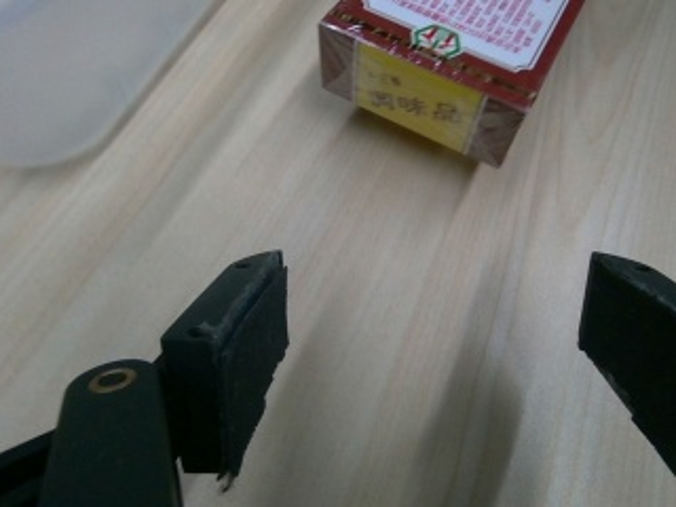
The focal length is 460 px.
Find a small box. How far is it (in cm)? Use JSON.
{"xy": [440, 62], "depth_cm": 12.3}
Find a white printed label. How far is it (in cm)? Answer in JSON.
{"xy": [505, 26], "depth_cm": 12.9}
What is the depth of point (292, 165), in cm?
14.4
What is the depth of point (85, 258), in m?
0.122
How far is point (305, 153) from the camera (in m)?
0.146
